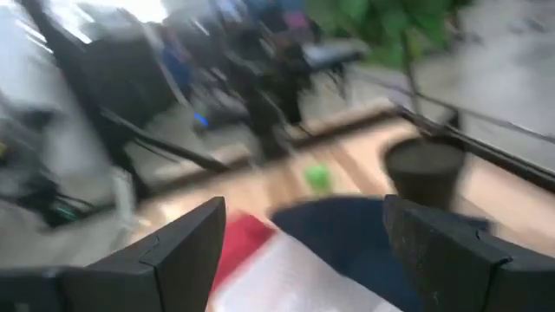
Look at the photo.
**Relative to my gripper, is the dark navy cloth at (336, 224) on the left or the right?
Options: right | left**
right

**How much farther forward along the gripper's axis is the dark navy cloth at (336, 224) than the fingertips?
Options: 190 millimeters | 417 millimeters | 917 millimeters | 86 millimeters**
190 millimeters

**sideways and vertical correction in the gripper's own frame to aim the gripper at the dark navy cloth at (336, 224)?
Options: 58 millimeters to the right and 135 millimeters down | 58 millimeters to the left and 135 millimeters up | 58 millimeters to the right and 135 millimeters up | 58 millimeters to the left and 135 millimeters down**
58 millimeters to the right and 135 millimeters down

